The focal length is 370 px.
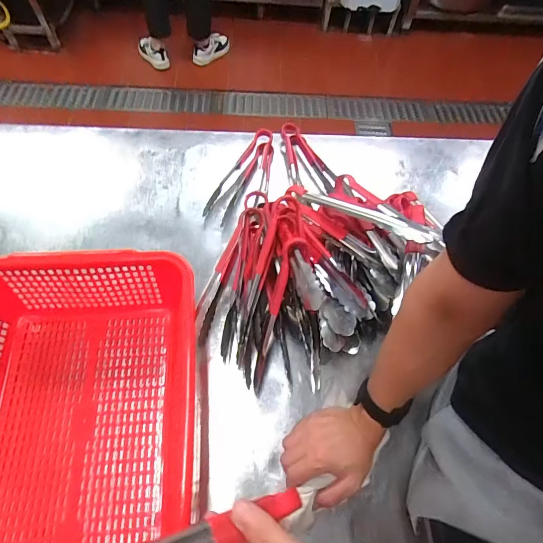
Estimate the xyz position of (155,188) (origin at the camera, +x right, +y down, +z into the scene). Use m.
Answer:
(-0.238, -0.169, 0.747)

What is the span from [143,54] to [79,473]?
7.274 feet

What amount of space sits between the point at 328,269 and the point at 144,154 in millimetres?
494

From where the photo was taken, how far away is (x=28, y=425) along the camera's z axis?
524mm

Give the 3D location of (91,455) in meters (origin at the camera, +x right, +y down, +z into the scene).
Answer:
(-0.256, 0.261, 0.519)

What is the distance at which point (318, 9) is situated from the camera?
80.22 inches

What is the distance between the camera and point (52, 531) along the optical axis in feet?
1.540

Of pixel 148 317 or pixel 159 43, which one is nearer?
pixel 148 317

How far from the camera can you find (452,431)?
18.27 inches

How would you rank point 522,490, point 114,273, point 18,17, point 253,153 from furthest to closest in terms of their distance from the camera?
point 18,17 → point 253,153 → point 114,273 → point 522,490

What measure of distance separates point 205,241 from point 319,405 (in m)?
0.353

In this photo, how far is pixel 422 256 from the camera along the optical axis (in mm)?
570

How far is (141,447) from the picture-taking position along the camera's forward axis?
531 mm

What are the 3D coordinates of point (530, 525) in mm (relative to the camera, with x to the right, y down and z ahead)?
(277, 272, 391)

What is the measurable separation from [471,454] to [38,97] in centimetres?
237.0

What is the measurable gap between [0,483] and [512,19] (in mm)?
2833

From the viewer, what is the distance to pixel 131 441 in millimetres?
534

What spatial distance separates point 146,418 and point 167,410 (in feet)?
0.105

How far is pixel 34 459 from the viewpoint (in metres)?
0.510

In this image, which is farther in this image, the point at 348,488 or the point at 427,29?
the point at 427,29

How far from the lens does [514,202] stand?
0.241 metres

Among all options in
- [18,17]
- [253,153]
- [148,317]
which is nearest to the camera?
[148,317]

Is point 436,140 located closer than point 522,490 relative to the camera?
No
